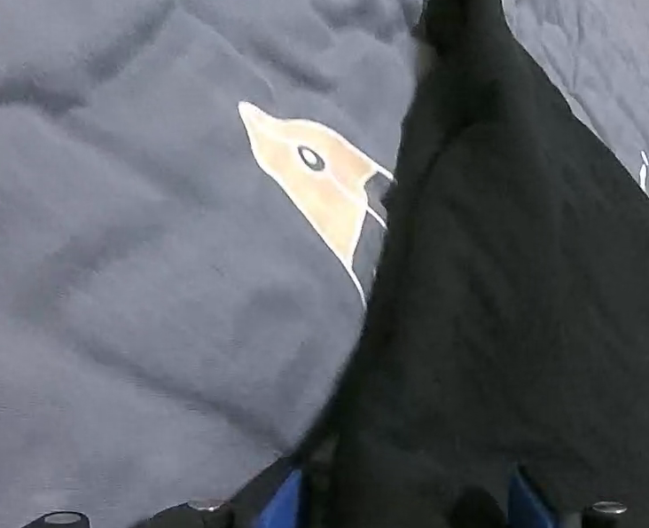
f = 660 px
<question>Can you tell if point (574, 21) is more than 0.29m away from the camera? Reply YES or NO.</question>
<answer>YES</answer>
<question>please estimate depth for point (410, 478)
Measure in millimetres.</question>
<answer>The camera is 135mm from point (410, 478).</answer>
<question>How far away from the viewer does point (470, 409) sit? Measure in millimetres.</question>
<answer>Approximately 153mm.</answer>
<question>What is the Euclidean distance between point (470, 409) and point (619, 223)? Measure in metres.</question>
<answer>That's roughly 0.156m.</answer>
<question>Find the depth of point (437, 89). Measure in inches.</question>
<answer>I'd say 8.9in.</answer>
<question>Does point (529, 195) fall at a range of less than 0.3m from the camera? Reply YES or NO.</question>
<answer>YES</answer>
